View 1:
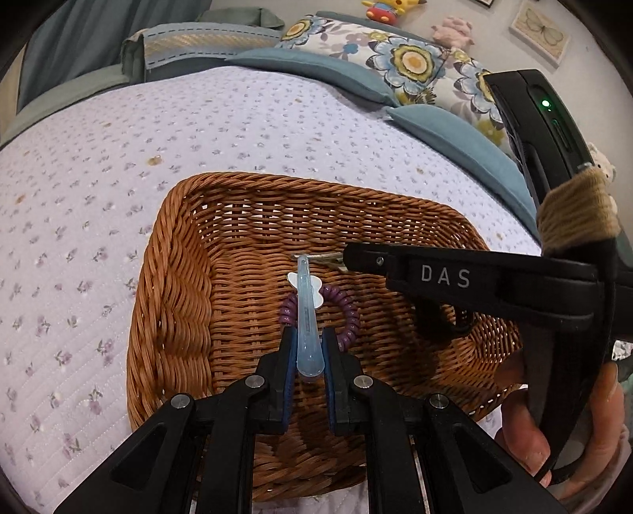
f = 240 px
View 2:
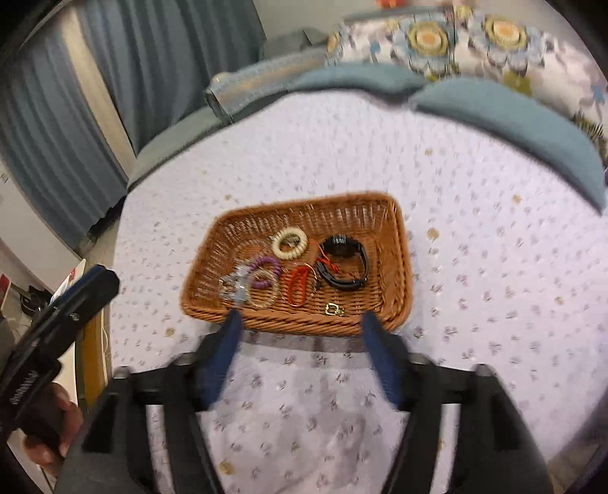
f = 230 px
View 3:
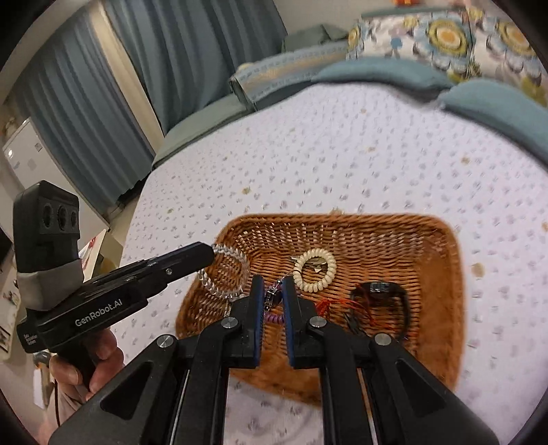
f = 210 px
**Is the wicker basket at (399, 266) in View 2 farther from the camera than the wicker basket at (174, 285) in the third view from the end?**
Yes.

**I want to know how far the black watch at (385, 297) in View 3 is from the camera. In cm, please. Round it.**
17

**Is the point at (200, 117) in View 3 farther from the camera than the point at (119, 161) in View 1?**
Yes.

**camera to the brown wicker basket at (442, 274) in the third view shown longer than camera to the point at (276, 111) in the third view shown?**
No.

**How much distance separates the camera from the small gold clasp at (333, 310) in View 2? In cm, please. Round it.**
28

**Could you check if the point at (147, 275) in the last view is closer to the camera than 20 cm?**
Yes.

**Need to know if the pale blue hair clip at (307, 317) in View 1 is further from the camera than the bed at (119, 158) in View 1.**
No.

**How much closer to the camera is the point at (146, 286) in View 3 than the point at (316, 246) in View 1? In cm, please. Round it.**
10

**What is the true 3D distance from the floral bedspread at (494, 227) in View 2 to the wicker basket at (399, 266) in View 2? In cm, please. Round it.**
22

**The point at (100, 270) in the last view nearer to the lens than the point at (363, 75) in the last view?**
No.

